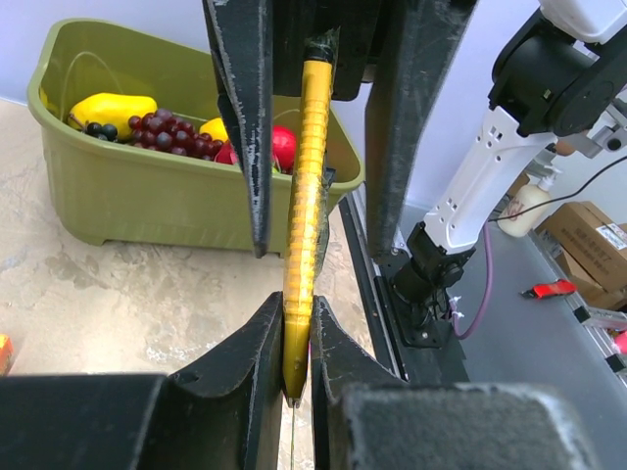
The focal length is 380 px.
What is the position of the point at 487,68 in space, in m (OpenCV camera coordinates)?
(0.306, -0.310, 0.690)

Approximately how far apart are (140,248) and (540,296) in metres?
0.774

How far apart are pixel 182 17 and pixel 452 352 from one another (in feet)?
2.144

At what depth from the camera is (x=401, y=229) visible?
30.62 inches

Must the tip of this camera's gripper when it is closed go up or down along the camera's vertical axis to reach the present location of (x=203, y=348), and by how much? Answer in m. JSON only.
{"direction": "down", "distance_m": 0.101}

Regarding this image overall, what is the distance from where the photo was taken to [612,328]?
33.67 inches

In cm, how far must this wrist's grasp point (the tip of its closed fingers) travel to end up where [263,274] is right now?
40.4

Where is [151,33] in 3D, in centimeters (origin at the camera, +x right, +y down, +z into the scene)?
(-25.6, -31.0, 57.4)

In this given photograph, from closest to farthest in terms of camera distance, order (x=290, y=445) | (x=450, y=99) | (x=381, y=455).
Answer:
1. (x=381, y=455)
2. (x=290, y=445)
3. (x=450, y=99)

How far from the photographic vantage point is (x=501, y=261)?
0.862 metres

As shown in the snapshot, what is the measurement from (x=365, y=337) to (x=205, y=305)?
0.753 ft

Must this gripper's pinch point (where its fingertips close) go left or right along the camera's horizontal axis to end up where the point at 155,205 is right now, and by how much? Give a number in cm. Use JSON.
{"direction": "left", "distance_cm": 17.4}

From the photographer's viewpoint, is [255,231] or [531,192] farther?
[531,192]

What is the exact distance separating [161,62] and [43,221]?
27.6cm

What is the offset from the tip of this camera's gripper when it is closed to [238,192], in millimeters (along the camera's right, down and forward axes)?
(-84, -76, 287)

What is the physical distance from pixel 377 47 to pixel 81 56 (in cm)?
51.4

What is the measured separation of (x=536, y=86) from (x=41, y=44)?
672mm

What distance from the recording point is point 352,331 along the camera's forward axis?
546mm

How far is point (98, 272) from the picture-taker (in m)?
0.438

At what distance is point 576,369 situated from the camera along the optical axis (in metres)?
0.702

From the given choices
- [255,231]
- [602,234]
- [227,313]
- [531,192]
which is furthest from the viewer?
[602,234]

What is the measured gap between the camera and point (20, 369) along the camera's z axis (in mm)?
343

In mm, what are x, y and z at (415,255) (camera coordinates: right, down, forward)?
(141, 25, 561)

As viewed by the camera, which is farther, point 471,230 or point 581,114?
point 471,230

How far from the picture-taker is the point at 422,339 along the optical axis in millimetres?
577

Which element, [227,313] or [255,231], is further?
[227,313]

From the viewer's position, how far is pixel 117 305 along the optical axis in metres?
0.423
